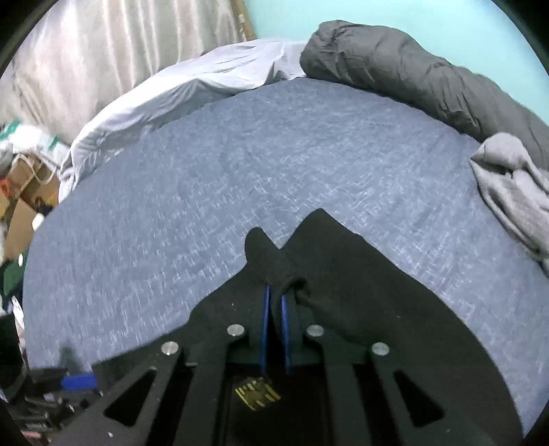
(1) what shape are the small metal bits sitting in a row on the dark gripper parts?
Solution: round
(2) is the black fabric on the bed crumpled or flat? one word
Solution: crumpled
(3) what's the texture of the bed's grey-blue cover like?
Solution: fine mottled or heathered weave
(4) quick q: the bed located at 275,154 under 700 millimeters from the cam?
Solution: Yes.
